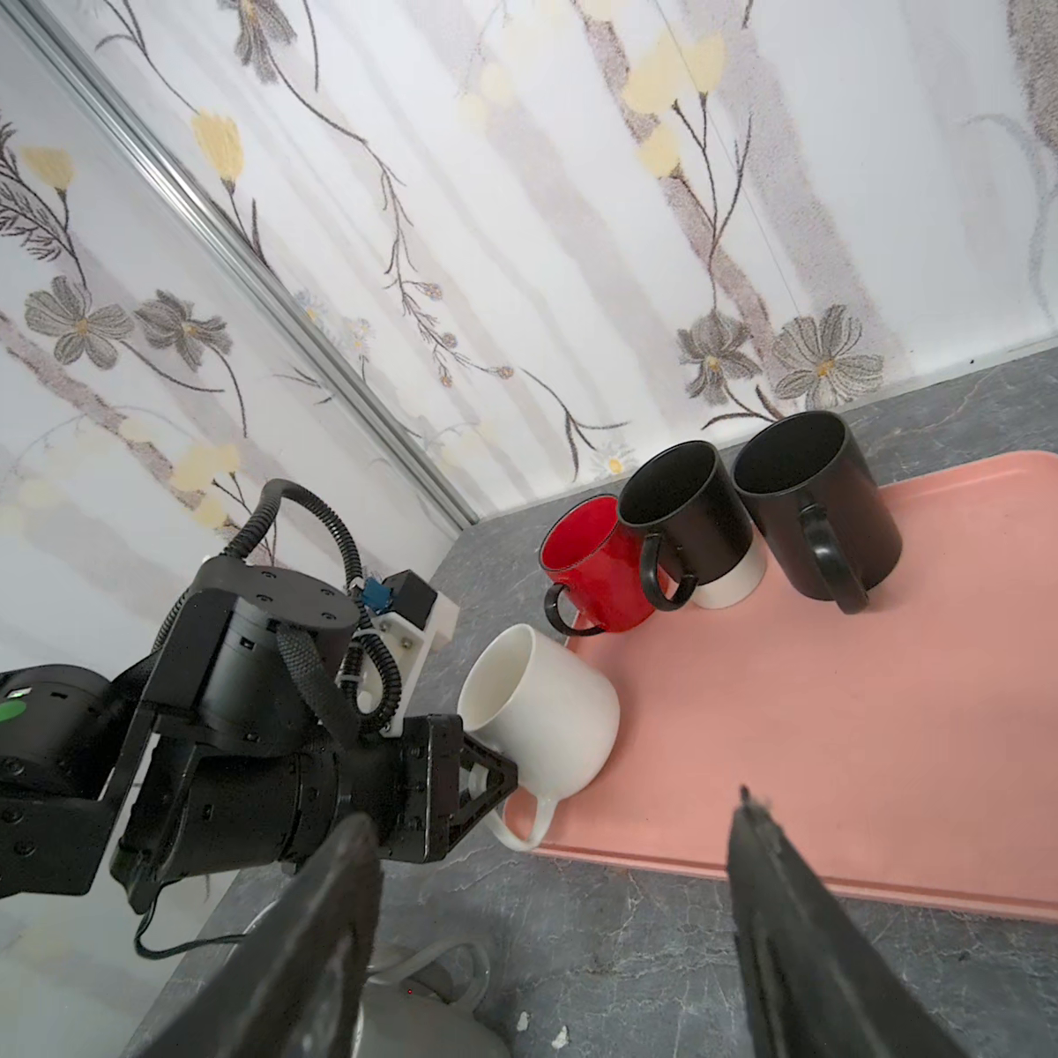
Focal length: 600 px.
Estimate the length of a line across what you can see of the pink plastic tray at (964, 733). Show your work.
True size ≈ 26.5 cm
Edges: (873, 898), (928, 474)
Apparent size = √((928 − 873)² + (898 − 474)²) = 428 px
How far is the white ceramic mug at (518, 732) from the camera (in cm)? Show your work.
True size ≈ 10.8 cm
Edges: (461, 689), (586, 784)
Apparent size = √((586 − 461)² + (784 − 689)²) = 157 px
Distance from the camera = focal length × true size ÷ apparent size = 600 × 10.8 ÷ 157 = 41.3 cm
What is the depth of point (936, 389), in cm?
50.5
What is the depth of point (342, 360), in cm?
88.2
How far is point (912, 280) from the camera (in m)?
0.517
